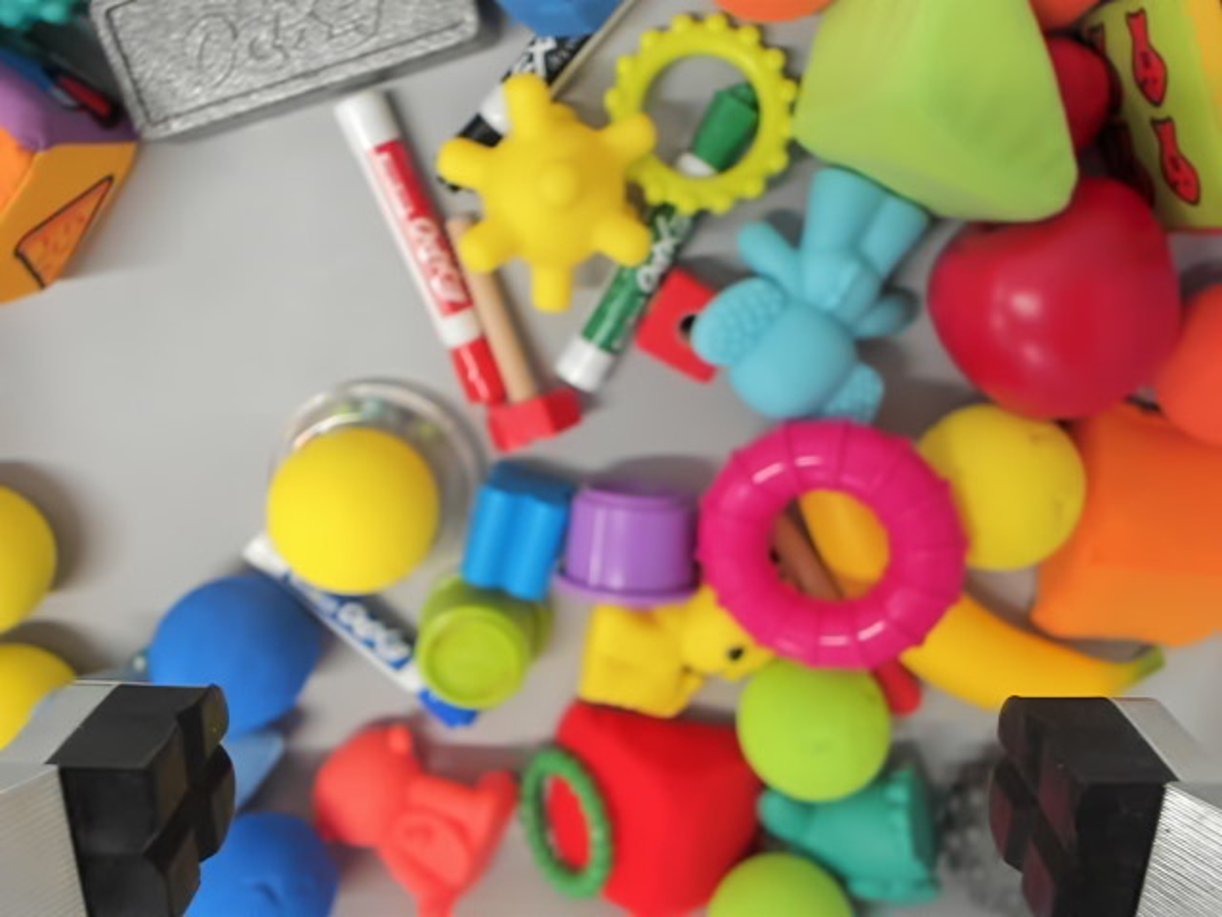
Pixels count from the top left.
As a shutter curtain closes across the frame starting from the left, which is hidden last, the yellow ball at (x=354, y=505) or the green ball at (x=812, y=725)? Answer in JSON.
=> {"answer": "the green ball"}
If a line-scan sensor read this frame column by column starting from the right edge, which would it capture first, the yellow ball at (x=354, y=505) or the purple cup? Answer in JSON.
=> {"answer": "the purple cup"}
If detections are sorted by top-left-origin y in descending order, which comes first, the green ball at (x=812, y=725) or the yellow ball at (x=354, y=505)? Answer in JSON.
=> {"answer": "the green ball"}
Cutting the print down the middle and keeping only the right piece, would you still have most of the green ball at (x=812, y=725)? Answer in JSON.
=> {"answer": "yes"}
